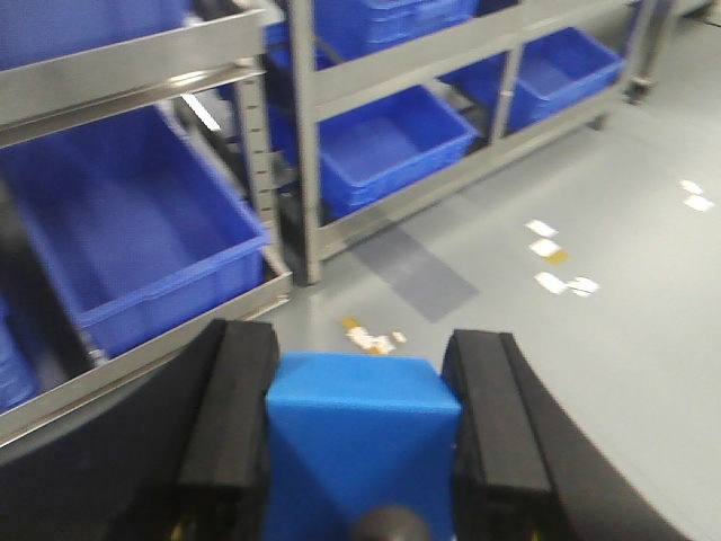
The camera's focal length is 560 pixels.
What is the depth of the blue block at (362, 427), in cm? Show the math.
Real size ≈ 3.1 cm
Edges: (361, 513), (364, 355)
Size in the image = √((364 - 361)² + (513 - 355)²) = 158 px
Distance = focal length × real size / size in the image = 560 × 3.1 / 158 = 11.0 cm
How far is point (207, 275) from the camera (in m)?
0.993
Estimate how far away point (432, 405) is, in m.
0.101
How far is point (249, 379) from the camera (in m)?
0.098
